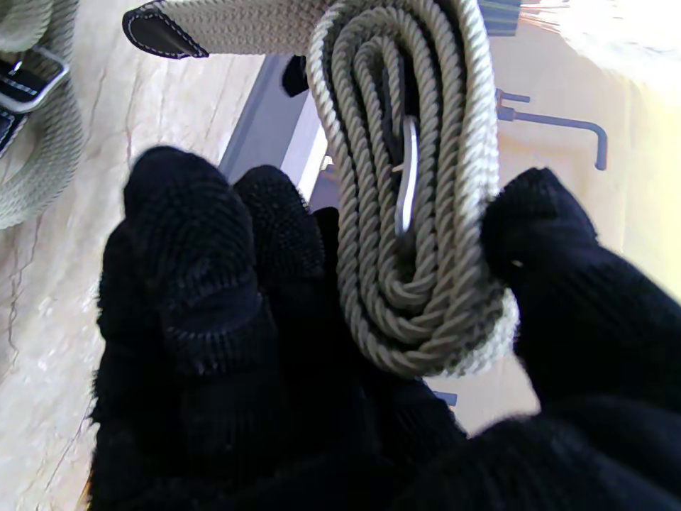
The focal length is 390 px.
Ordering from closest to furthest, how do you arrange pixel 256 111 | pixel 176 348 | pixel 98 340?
1. pixel 176 348
2. pixel 98 340
3. pixel 256 111

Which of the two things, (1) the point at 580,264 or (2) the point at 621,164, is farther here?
(2) the point at 621,164

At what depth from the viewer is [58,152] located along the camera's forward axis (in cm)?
23.1

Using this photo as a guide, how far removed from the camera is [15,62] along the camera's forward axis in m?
0.200

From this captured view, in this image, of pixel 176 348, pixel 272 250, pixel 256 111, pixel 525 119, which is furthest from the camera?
pixel 256 111

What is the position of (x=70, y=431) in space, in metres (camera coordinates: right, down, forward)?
(-0.252, 0.165, 0.348)

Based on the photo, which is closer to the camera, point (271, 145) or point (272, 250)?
point (272, 250)

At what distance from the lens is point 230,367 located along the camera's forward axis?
6.8 centimetres

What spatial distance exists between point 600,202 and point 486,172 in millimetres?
430

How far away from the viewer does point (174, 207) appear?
0.209 ft

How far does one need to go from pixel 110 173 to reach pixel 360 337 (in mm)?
315

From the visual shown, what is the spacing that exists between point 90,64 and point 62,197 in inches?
3.83

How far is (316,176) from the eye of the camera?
479 mm

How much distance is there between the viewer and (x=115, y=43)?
0.286 metres

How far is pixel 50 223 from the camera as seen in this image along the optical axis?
270mm

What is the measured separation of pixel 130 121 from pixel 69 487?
1.172 ft

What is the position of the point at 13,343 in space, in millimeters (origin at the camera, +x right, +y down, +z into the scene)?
(-233, 63, 264)

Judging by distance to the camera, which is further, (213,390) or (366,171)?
(366,171)

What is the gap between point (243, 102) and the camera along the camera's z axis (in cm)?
53.6

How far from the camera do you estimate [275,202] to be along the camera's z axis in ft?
0.278

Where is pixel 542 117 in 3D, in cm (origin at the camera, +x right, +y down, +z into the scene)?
(24.5, -16.8, 48.1)

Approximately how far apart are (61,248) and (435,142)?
0.305m
